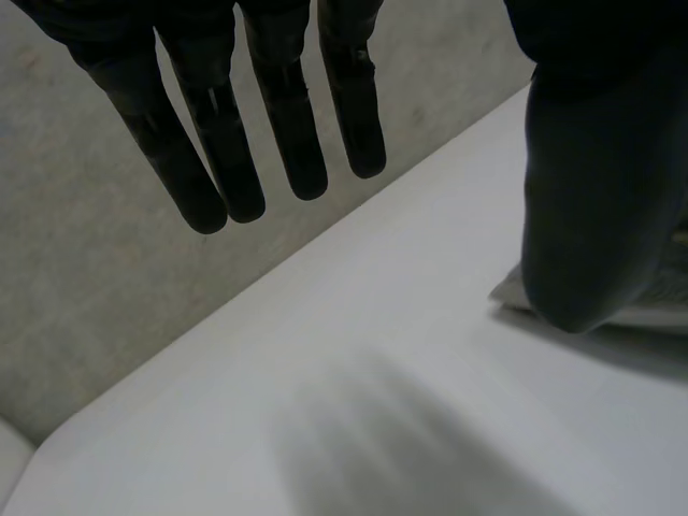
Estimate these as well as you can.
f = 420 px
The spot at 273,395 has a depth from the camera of 14.4 in.
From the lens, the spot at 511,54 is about 31.5 in away.
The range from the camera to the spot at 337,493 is 9.5 in.
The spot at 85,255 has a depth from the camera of 22.9 in.
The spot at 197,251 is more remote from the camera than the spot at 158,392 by 5.4 in.
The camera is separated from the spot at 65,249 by 22.5 in.
